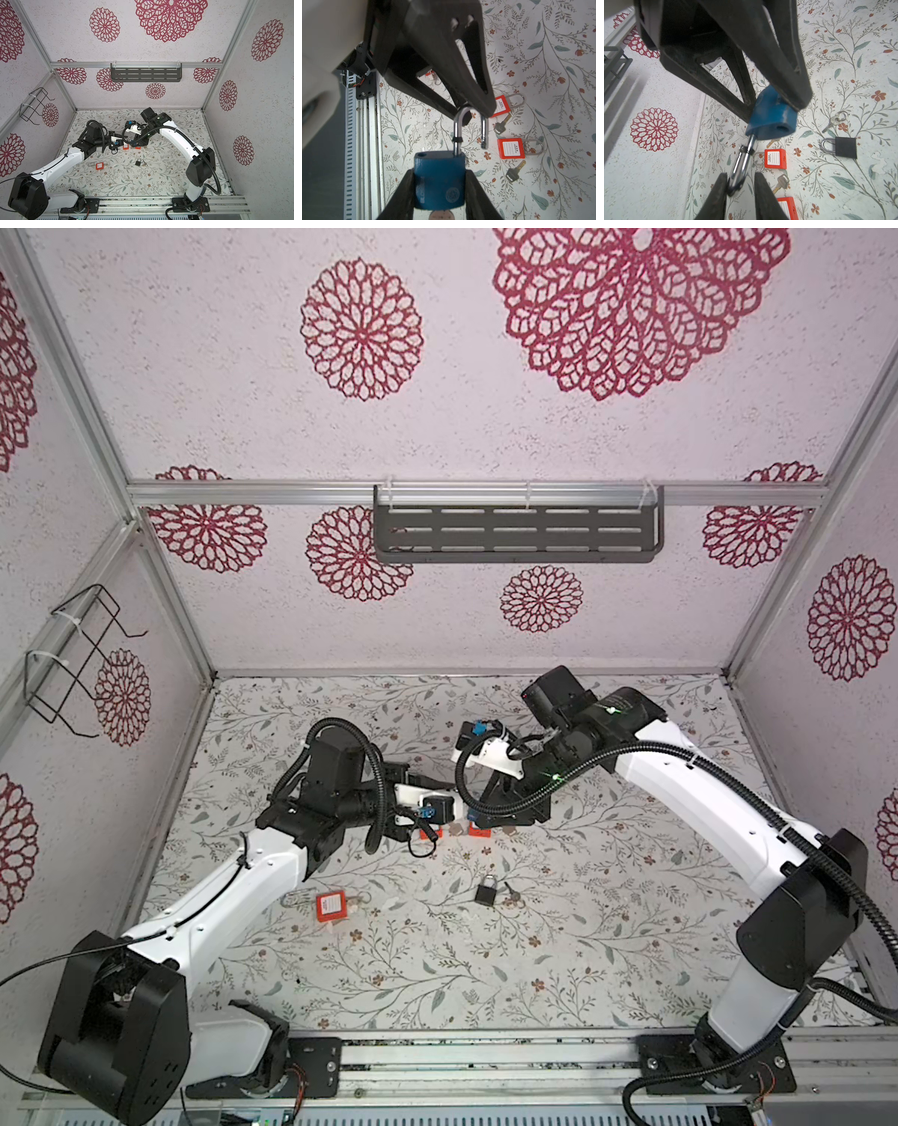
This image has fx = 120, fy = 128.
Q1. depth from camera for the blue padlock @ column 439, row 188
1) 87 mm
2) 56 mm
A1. 1

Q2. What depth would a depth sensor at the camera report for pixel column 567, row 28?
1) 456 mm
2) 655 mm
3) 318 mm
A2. 3

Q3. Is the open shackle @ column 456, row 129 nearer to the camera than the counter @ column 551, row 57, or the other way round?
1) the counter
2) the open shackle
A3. 2

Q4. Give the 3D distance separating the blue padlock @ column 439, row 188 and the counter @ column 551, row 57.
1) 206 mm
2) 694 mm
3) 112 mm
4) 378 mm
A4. 4

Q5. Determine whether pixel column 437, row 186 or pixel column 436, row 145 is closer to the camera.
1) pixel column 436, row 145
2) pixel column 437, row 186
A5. 2

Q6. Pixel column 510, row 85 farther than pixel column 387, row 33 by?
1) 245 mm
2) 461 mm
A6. 1

